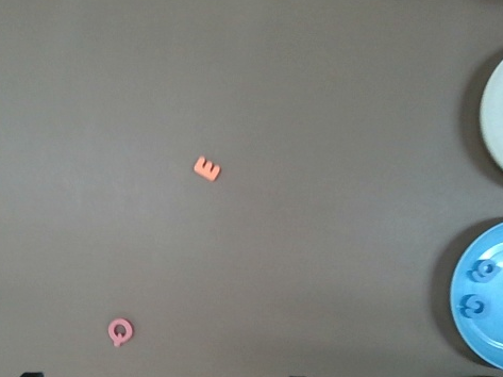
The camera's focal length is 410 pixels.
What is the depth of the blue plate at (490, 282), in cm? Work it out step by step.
Real size ~ 16.7 cm
Opposite edges: (489, 229), (489, 362)
Apparent size = 362 - 229 = 133 px
Depth = focal length * real size / apparent size = 410 * 16.7 / 133 = 51.5 cm
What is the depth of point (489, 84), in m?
0.513
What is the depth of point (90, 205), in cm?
57.1
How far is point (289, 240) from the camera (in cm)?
55.1
